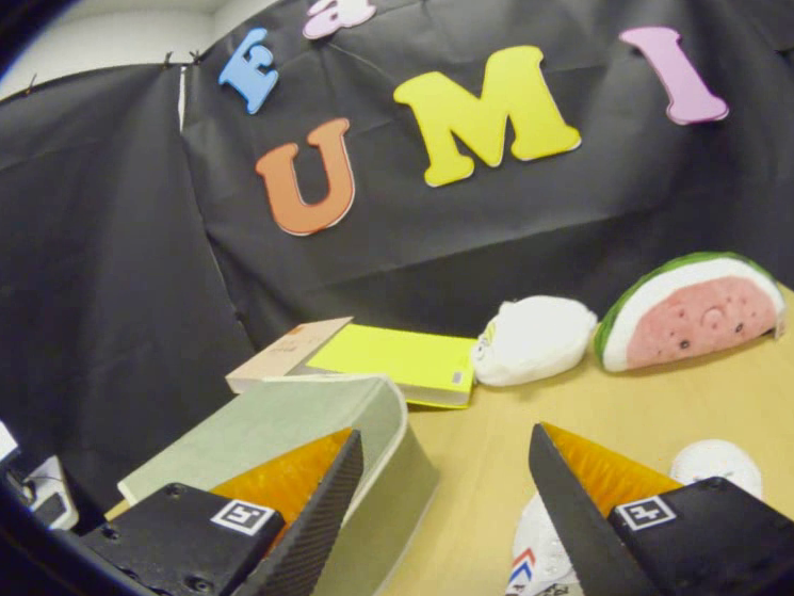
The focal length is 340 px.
Q1. Can you measure the watermelon-slice plush at (694, 313) to the white plush toy at (533, 341)? Give it in millimetres. Digits only.
A1. 224

Q2. Range to the yellow-covered book at (394, 359)? Give it in millimetres. Digits only.
A2. 511

Q3. What distance is the watermelon-slice plush at (694, 313) from the camera at? Give it in millimetres. Digits only.
A3. 354

